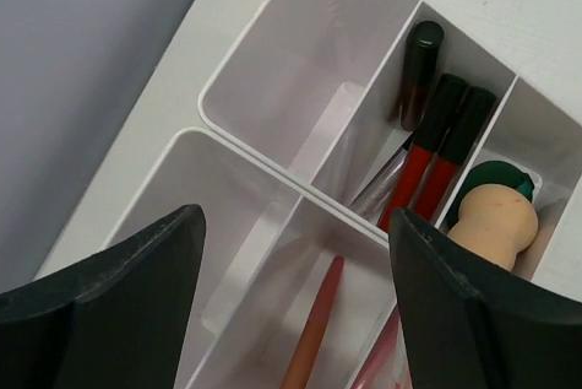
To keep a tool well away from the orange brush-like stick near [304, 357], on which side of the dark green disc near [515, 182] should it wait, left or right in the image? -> right
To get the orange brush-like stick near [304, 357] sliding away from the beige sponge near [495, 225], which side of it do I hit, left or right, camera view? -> right
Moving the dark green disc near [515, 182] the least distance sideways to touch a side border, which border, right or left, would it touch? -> right
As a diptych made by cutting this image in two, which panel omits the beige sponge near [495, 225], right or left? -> left
